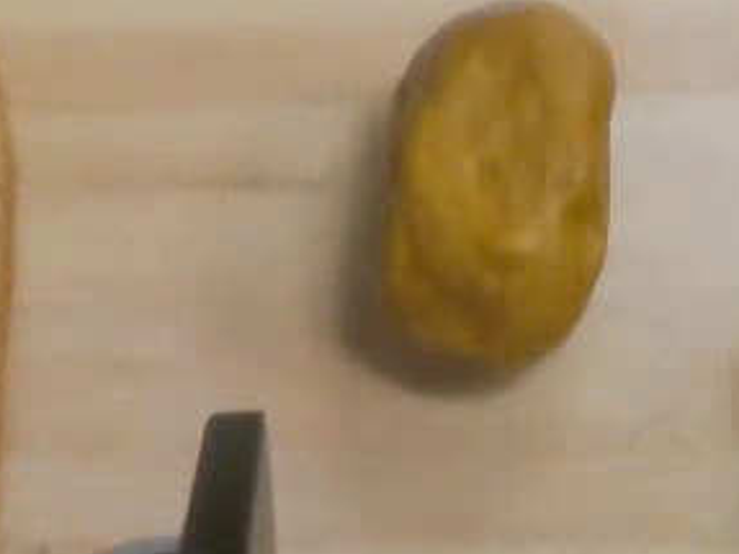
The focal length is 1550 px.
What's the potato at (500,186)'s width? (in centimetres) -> 5.5 cm
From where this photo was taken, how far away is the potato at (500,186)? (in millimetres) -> 381 mm
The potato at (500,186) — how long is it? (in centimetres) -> 9.6 cm
